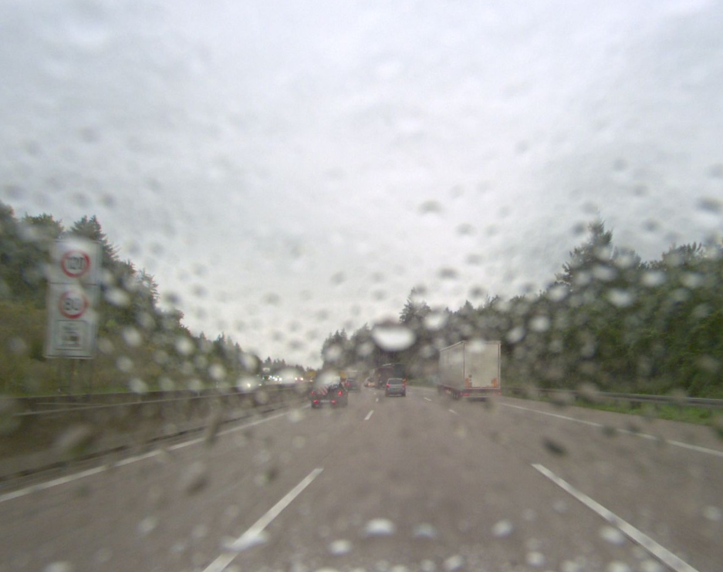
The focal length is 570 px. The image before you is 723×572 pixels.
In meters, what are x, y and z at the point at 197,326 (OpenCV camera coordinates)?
(-4.25, 1.12, 15.48)

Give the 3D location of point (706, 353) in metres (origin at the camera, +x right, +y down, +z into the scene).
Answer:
(15.52, 2.93, 24.07)

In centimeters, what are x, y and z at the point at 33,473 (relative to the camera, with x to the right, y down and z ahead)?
(-561, 322, 997)

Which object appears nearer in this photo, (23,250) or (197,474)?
(197,474)

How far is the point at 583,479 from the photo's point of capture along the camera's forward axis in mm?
7875

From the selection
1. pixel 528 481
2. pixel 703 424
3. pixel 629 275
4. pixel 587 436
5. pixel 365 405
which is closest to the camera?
pixel 528 481

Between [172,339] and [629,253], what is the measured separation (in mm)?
51776

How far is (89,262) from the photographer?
1496 cm

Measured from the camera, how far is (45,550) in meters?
5.42

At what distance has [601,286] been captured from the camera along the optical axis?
2105 inches

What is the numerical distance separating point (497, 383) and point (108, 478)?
95.5ft

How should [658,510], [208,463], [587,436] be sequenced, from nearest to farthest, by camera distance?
[658,510] → [208,463] → [587,436]

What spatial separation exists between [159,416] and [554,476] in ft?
34.6

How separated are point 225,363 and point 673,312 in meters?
25.7

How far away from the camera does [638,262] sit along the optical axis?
54917 millimetres

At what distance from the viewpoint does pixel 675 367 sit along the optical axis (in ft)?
97.4

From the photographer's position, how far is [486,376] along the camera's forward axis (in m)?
35.6

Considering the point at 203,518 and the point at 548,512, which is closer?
the point at 548,512

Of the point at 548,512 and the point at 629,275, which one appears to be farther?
the point at 629,275

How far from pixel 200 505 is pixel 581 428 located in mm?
12368

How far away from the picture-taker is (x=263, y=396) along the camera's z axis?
27998 mm

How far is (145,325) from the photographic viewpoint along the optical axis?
49.7 ft

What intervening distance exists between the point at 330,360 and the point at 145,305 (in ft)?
47.4
